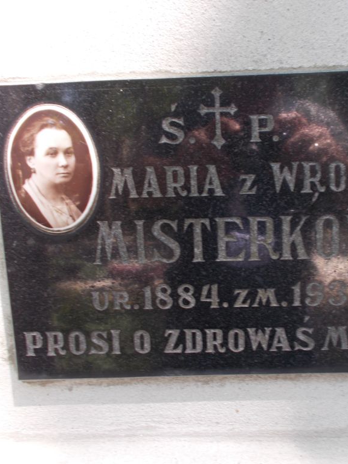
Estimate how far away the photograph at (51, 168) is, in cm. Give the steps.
Edges: (51, 103), (51, 233)
Actual span ≈ 13.1 cm
Span in the image = 233 - 103 = 130 px
Focal length ≈ 460 px
Distance from the camera = focal length * actual span / span in the image = 460 * 13.1 / 130 = 46.4 cm
